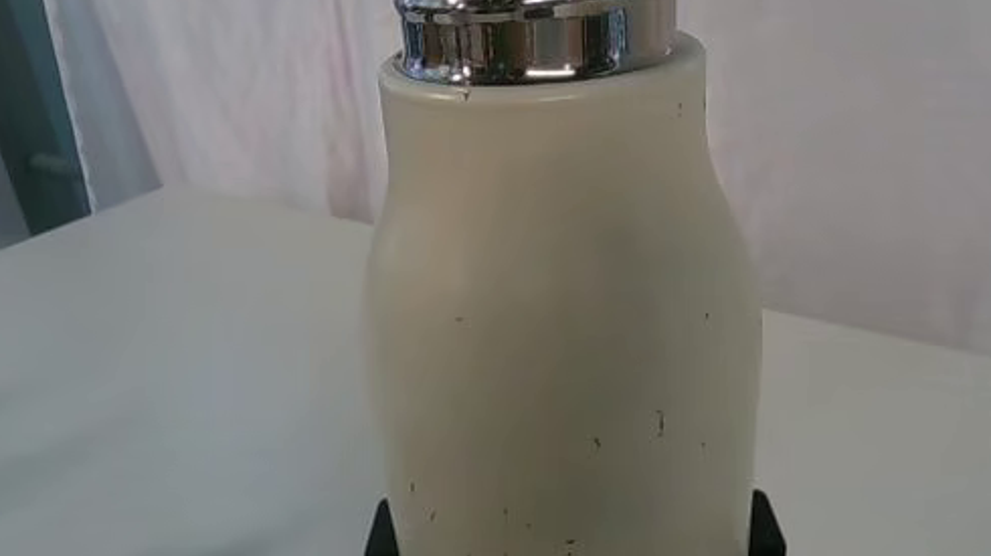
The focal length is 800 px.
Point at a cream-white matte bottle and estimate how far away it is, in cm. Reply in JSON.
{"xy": [565, 310], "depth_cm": 11.1}
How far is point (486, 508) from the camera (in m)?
0.126
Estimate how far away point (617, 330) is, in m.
0.113
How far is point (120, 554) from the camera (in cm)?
33.6
